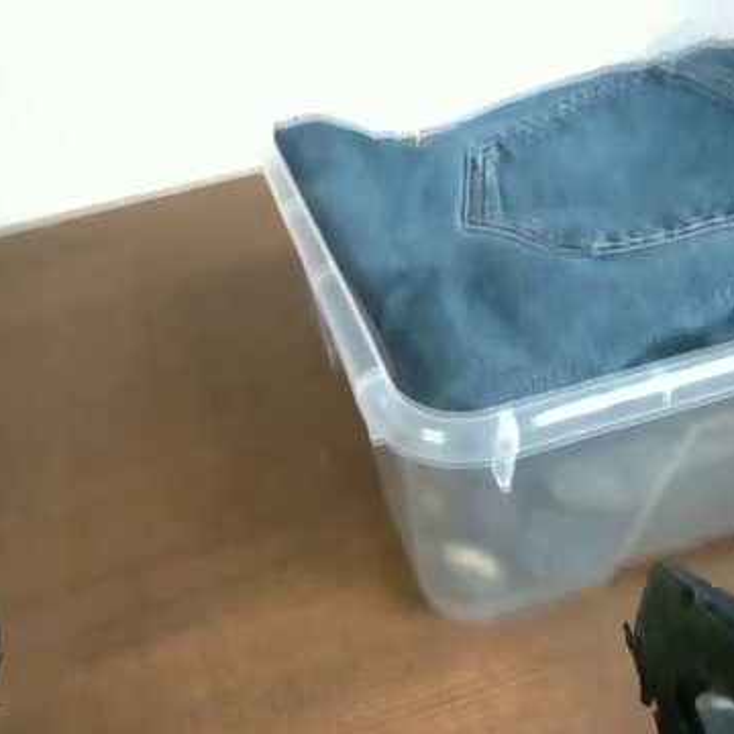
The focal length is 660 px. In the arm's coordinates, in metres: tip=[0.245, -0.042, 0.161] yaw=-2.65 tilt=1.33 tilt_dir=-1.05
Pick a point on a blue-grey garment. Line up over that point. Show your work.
Blue-grey garment: at (720, 190)
Going straight down, the gripper lands: below the picture
Offset right in the picture ≈ 0.160 m
Offset up in the picture ≈ 0.203 m
Picture right, in the arm's axes = (cos(yaw), sin(yaw)) = (cos(-2.65), sin(-2.65)) = (-0.882, -0.472)
Picture up, in the arm's axes = (-sin(yaw), cos(yaw)) = (0.472, -0.882)
Move = offset right × picture right + offset up × picture up = 0.160 × (-0.882, -0.472) + 0.203 × (0.472, -0.882) = (-0.045, -0.255) m
Target = tip + move = (0.245, -0.042) + (-0.045, -0.255) = (0.200, -0.297) m
Distance to move = √((-0.045)² + (-0.255)²) = 0.259 m
Already lined up (within 0.02 m)? 0.259 ≥ 0.02, so no
